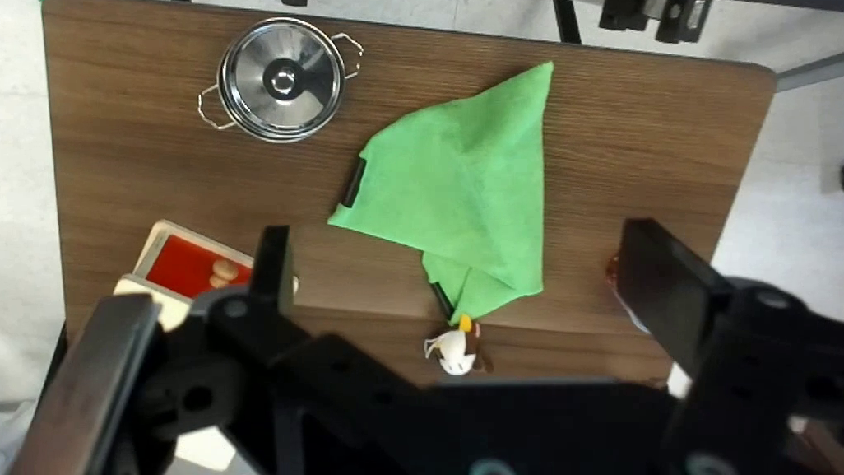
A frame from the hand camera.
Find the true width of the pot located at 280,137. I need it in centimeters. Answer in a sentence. Width-wise, the pot located at 280,137 comes in at 9.4 centimeters.
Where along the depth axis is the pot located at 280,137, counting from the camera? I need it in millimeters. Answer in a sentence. In camera coordinates, the pot located at 280,137 has a depth of 498 millimeters.
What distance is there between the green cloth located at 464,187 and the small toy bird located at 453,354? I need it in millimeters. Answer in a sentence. The green cloth located at 464,187 and the small toy bird located at 453,354 are 175 millimeters apart.
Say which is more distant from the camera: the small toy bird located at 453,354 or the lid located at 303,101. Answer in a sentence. Of the small toy bird located at 453,354 and the lid located at 303,101, the more distant from the viewpoint is the small toy bird.
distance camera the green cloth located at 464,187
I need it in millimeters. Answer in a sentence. The green cloth located at 464,187 sits 510 millimeters from the camera.
